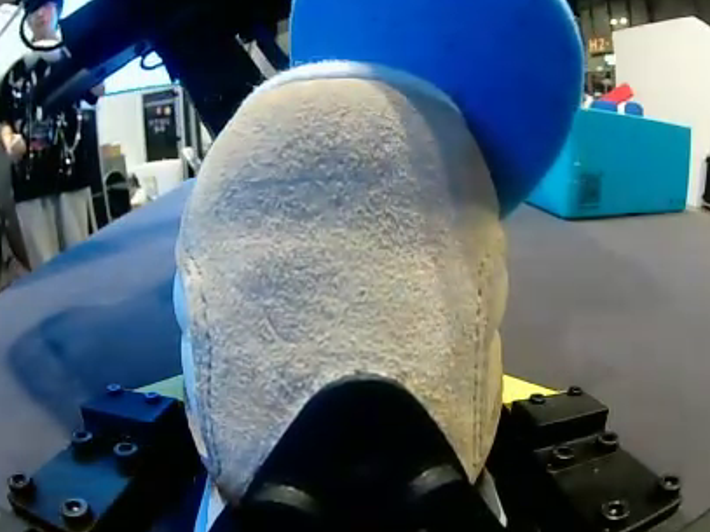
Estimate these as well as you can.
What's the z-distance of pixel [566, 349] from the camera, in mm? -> I'd estimate 175 millimeters.
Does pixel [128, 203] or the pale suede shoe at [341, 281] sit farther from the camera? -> Pixel [128, 203] is the farther one.
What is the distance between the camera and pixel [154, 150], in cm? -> I'd say 402.2 centimeters.
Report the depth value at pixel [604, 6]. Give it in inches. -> Pixel [604, 6] sits about 149.2 inches away.
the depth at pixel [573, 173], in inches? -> About 15.1 inches.
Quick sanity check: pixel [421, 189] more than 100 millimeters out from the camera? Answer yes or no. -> no
